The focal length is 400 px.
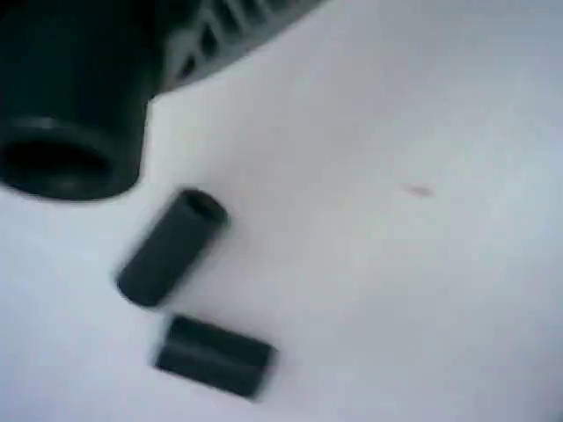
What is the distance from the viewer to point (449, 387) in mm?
246

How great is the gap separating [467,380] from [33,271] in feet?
0.887

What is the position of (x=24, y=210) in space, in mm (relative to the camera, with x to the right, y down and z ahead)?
(-157, 4, 250)

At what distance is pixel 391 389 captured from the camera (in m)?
0.242

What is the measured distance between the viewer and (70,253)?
24.4cm

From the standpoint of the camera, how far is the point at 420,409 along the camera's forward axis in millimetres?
239

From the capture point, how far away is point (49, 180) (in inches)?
2.76

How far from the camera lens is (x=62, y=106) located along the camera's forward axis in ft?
0.183

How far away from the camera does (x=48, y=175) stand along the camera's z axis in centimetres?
7.0

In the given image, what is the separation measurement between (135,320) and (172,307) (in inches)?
0.85

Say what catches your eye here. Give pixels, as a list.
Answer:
- loose sleeves (171, 246)

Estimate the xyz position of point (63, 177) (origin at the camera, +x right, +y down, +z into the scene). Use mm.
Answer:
(-37, -5, 70)

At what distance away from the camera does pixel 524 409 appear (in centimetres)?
24.6
